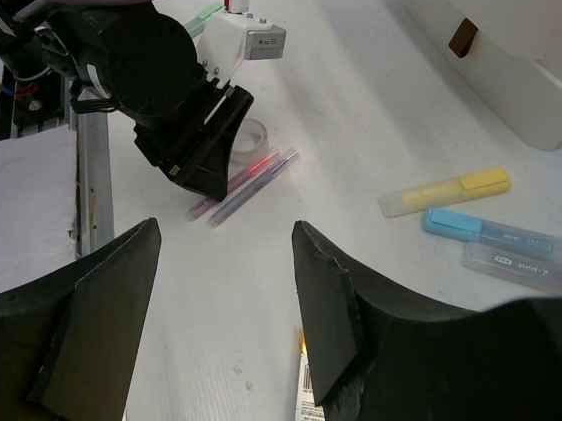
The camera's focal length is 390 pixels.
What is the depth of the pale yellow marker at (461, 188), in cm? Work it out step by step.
Actual size ≈ 11.6 cm
Edge pixels: (380, 207), (509, 178)
Apparent size = √((509 - 380)² + (207 - 178)²) = 132 px
Distance from the camera = focal length · actual size / apparent size = 390 · 11.6 / 132 = 34.3 cm
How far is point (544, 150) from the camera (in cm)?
37.7
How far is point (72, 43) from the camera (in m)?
0.237
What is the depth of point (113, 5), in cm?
20.3
